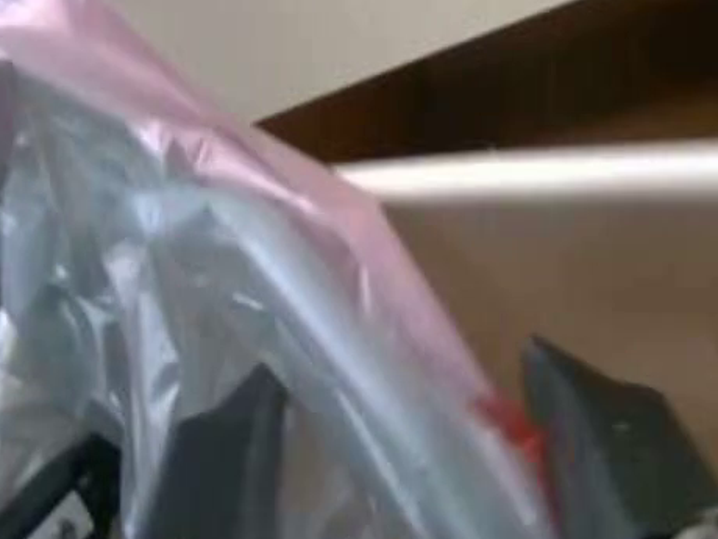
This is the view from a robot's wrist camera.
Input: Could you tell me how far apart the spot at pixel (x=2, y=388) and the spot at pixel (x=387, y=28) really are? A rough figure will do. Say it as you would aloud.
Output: twenty-eight centimetres
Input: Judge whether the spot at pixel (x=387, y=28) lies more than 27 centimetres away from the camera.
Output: yep
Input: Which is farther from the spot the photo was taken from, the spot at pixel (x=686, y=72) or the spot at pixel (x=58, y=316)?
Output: the spot at pixel (x=686, y=72)
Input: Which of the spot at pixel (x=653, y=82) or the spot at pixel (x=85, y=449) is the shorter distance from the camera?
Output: the spot at pixel (x=85, y=449)
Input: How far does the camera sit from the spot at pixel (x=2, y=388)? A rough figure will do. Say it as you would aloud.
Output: nineteen centimetres
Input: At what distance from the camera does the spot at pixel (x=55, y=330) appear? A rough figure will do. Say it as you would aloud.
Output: eighteen centimetres
